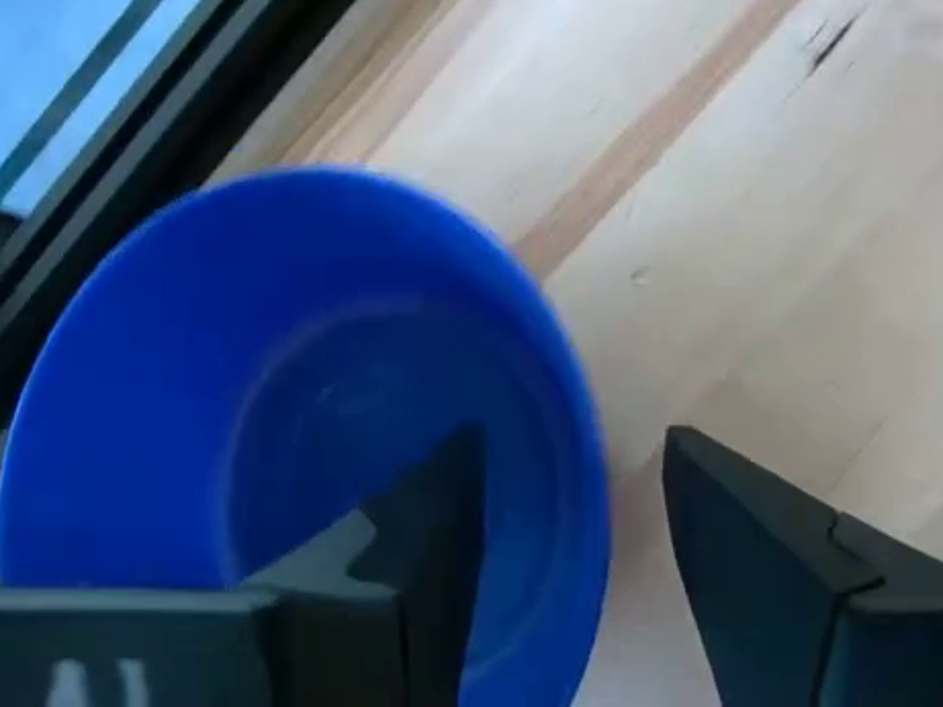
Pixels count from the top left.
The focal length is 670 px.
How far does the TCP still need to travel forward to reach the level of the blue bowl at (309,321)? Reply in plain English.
52 mm more.
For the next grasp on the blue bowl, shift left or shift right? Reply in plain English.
That's left.
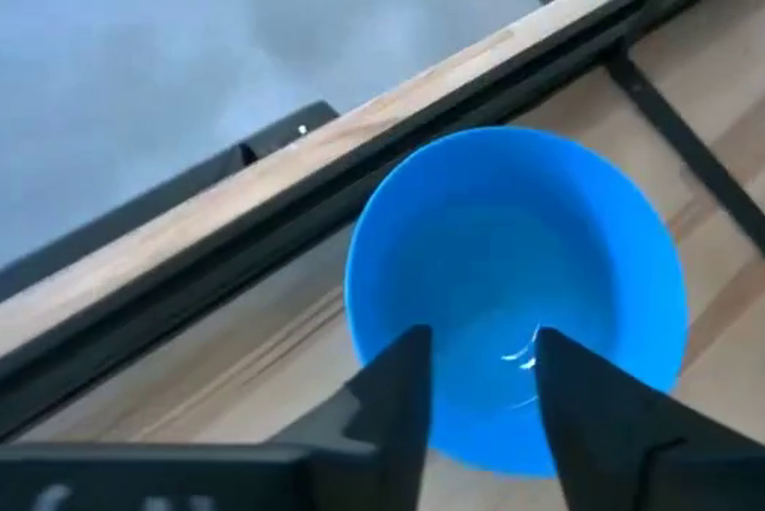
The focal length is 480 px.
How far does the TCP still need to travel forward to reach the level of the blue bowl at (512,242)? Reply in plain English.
104 mm more.
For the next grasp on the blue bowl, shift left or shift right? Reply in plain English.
That's right.
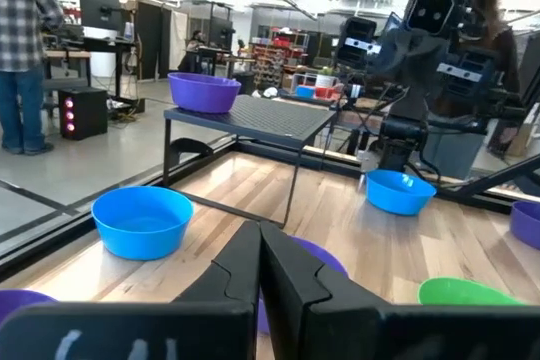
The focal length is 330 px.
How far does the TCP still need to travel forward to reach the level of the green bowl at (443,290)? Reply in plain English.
168 mm more.
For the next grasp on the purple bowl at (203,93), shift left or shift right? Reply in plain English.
That's left.
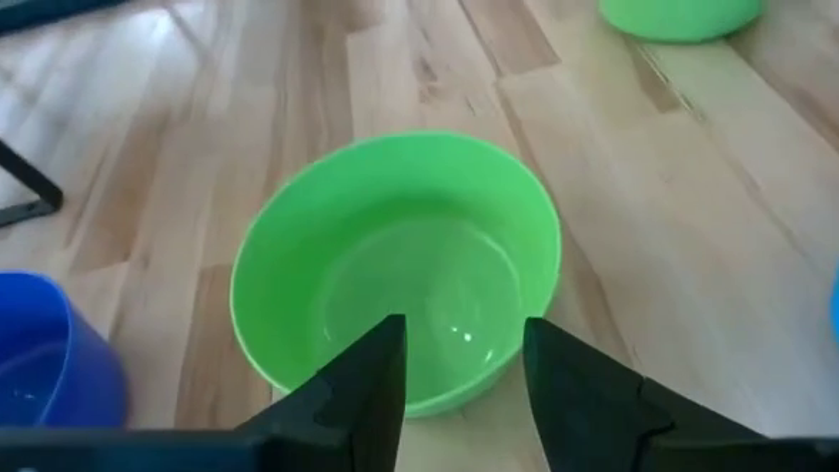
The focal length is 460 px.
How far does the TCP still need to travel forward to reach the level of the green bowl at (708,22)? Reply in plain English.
174 mm more.
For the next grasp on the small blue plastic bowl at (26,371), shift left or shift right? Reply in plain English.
That's left.
